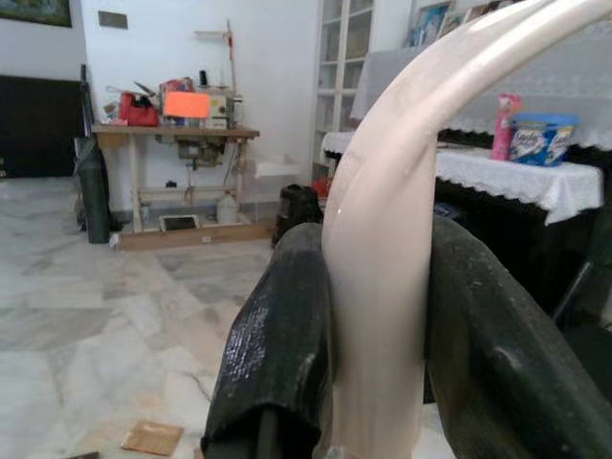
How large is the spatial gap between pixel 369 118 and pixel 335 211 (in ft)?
0.06

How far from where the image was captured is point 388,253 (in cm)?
6.8

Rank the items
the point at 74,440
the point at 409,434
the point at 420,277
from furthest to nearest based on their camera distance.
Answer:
the point at 74,440
the point at 409,434
the point at 420,277

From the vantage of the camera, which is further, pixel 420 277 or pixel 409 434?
pixel 409 434

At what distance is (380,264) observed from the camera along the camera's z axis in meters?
0.07

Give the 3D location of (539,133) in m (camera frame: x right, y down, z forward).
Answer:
(0.784, -0.297, 1.289)

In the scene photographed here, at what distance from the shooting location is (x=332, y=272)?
7.4 centimetres

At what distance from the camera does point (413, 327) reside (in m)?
0.07

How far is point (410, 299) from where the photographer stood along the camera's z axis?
0.236 ft

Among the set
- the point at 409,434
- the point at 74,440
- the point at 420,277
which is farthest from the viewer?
the point at 74,440

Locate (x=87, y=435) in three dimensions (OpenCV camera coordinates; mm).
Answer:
(-587, 574, 1029)

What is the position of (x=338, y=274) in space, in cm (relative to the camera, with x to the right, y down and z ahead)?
(0.6, 1.0, 7.3)

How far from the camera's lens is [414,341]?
0.254 feet

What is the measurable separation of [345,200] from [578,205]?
1.39 meters

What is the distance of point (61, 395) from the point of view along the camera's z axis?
1150 mm

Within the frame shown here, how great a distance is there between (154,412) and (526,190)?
1.37 meters

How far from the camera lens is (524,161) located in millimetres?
1355

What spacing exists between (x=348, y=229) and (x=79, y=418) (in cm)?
131.8

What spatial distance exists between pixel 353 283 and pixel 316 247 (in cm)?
1.1

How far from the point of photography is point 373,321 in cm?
7.4

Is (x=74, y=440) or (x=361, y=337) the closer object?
(x=361, y=337)

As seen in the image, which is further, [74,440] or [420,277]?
[74,440]

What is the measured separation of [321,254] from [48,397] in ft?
4.63
